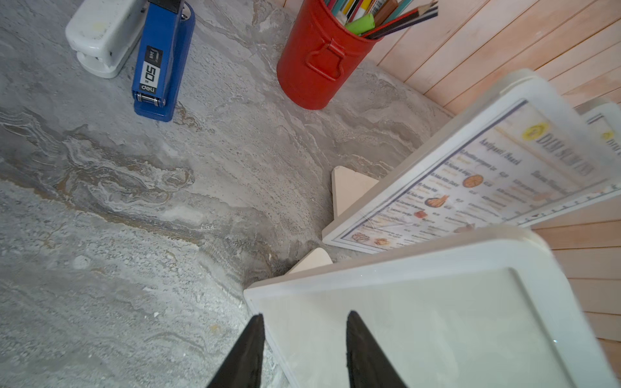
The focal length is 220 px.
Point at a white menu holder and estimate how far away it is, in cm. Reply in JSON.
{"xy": [466, 306], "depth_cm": 9.3}
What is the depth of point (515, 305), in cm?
8.2
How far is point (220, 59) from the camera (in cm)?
27.0
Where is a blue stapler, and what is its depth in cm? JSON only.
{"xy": [169, 23], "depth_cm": 20.3}
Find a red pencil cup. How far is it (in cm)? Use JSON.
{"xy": [324, 53], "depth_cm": 23.3}
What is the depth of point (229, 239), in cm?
22.8
